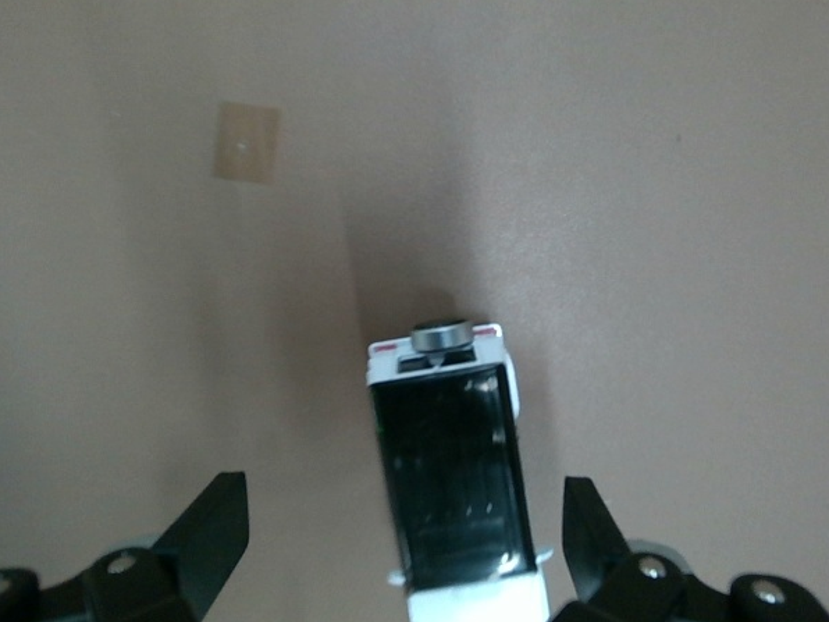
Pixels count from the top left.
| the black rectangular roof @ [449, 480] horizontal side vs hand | right |
